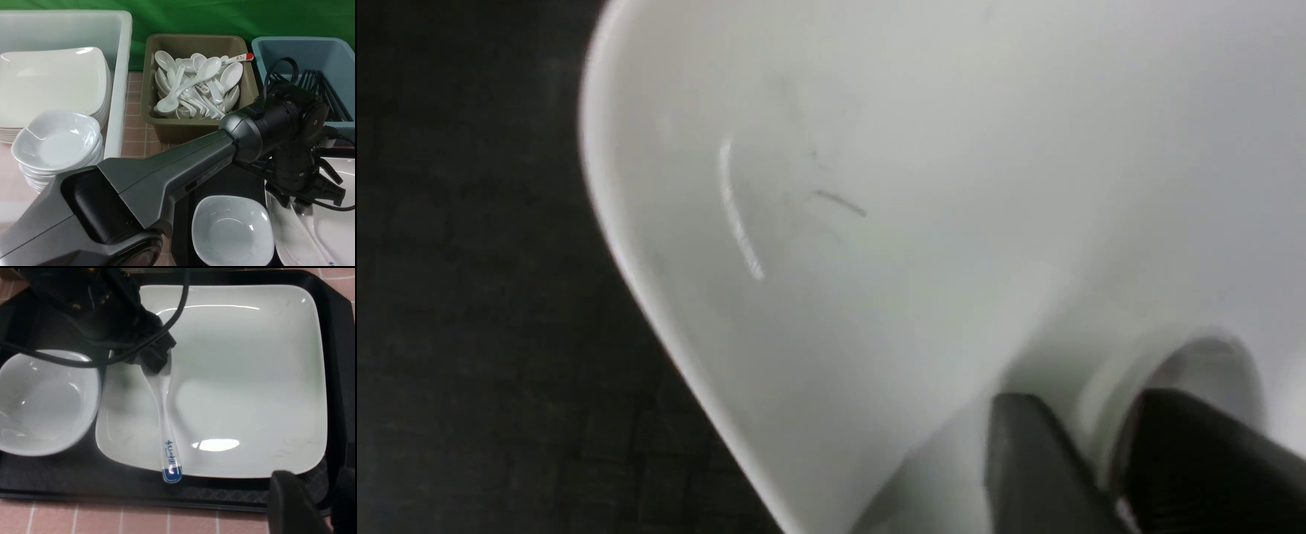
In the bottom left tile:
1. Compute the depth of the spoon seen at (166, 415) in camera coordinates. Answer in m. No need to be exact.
0.37
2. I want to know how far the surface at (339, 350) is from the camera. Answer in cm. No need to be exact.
36
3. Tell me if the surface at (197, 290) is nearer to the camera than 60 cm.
Yes
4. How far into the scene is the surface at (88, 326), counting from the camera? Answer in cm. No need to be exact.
26
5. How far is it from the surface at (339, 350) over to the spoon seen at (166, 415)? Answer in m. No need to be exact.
0.20
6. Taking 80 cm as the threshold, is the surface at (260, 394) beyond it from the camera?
No
